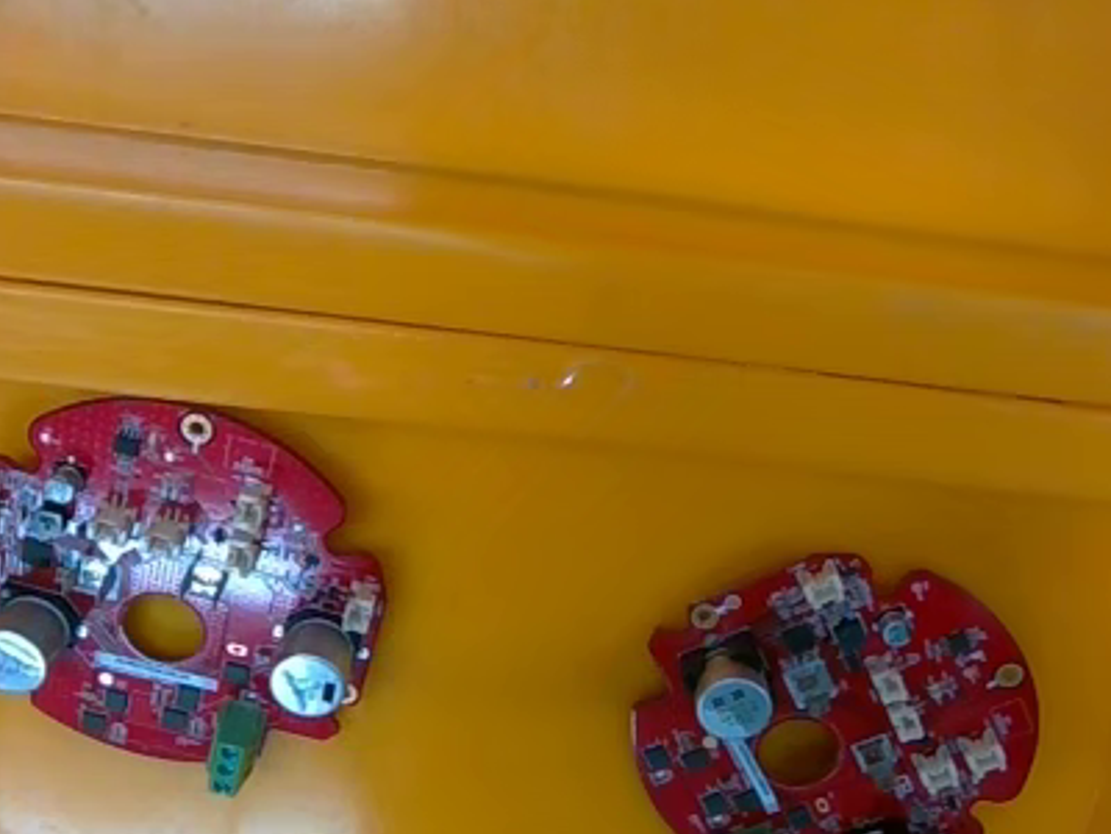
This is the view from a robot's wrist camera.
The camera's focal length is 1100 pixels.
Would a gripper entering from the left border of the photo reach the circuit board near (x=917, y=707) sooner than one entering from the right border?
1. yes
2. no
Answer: 2
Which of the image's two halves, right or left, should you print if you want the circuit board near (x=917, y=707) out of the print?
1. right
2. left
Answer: 2
